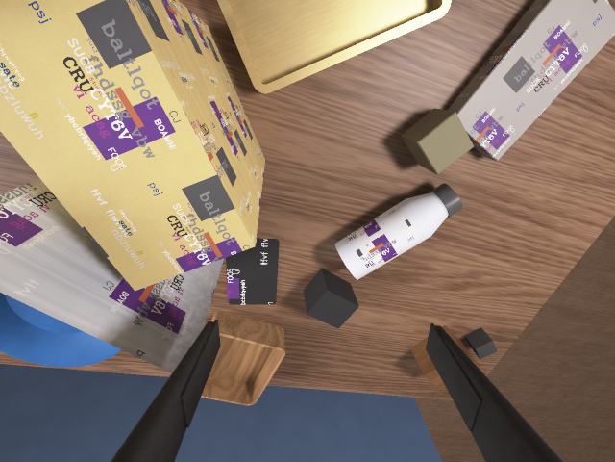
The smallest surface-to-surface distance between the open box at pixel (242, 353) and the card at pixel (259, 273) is 1.2 cm.
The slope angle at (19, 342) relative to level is 23°.
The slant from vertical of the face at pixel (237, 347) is 90°.
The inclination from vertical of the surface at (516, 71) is 90°.
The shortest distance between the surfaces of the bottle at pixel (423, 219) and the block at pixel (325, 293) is 2.2 cm.
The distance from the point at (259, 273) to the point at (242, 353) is 12.1 cm.
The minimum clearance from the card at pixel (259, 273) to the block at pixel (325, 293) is 3.0 cm.
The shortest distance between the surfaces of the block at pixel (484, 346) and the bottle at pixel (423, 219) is 19.8 cm.
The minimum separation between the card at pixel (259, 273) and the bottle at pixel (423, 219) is 5.7 cm.
